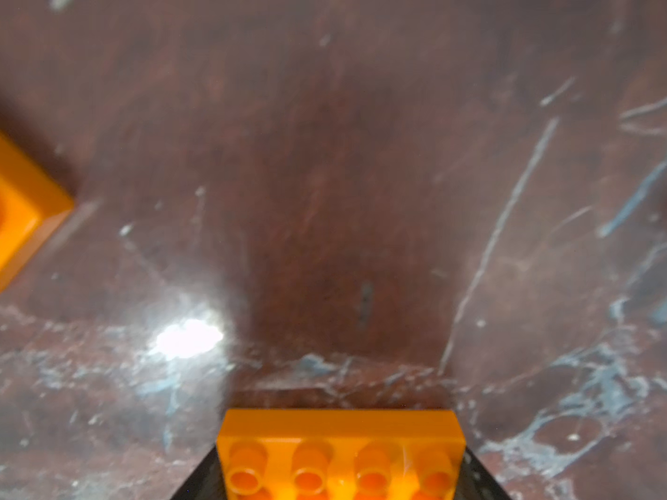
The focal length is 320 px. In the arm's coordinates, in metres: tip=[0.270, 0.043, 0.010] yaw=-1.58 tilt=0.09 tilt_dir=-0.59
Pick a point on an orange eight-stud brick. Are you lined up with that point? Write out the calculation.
Orange eight-stud brick: pixel (341, 481)
Going straight down, the gripper lands at: (339, 458)
Gap right in the picture ≈ 0.000 m
Gap up in the picture ≈ 0.004 m
Picture right, in the arm's axes = (cos(yaw), sin(yaw)) = (cos(-1.58), sin(-1.58)) = (-0.009, -1.000)
Picture up, in the arm's axes = (-sin(yaw), cos(yaw)) = (1.000, -0.009)
Move = gap right × picture right + gap up × picture up = 0.000 × (-0.009, -1.000) + 0.004 × (1.000, -0.009) = (0.004, 0.000) m
New position = tip + move = (0.270, 0.043) + (0.004, 0.000) = (0.274, 0.043) m
Length of the move = √(0.004² + 0.000²) = 0.004 m
Lined up (within 0.02 m)? 0.004 < 0.02, so yes
